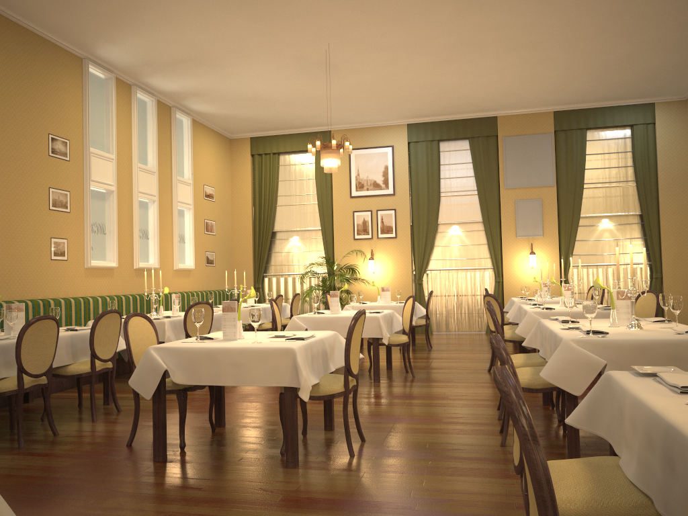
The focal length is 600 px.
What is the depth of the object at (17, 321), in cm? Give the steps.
Edges: (14, 303), (14, 337)
Physical size ≈ 29.7 cm
Size in the image = 337 - 303 = 34 px
Depth = focal length × physical size / size in the image = 600 × 29.7 / 34 = 524.1 cm
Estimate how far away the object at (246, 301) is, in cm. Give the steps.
Edges: (251, 286), (243, 323)
Physical size ≈ 27.3 cm
Size in the image = √((251 - 243)² + (323 - 286)²) = 38 px
Depth = focal length × physical size / size in the image = 600 × 27.3 / 38 = 431.1 cm
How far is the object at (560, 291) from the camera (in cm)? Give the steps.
Edges: (551, 278), (563, 304)
Physical size ≈ 35.5 cm
Size in the image = √((563 - 551)² + (304 - 278)²) = 29 px
Depth = focal length × physical size / size in the image = 600 × 35.5 / 29 = 734.5 cm
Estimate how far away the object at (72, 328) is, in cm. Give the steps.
Edges: (60, 328), (85, 328)
Physical size ≈ 23.8 cm
Size in the image = 85 - 60 = 25 px
Depth = focal length × physical size / size in the image = 600 × 23.8 / 25 = 571.2 cm
